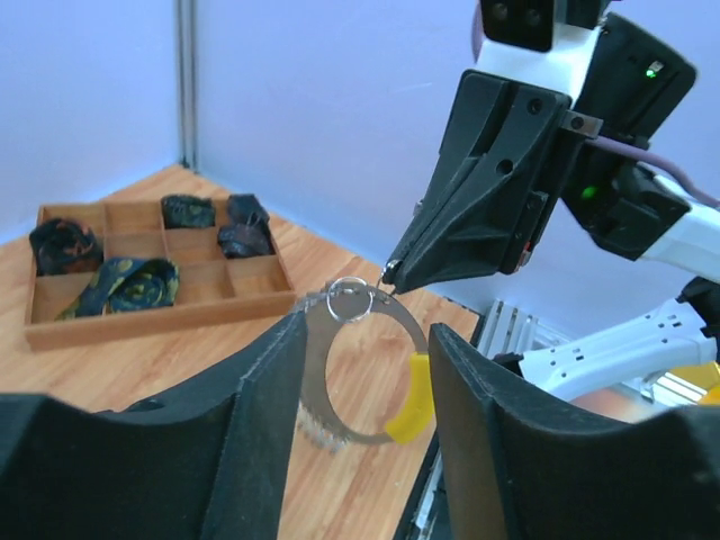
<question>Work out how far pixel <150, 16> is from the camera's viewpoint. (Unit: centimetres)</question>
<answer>about 74.3 cm</answer>
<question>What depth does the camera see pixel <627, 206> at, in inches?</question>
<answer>about 11.9 in</answer>
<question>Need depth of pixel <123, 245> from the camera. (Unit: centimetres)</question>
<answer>about 68.0 cm</answer>
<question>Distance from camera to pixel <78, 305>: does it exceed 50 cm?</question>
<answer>yes</answer>
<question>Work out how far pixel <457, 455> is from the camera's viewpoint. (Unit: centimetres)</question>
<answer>about 9.7 cm</answer>
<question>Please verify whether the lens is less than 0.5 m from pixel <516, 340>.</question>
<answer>no</answer>
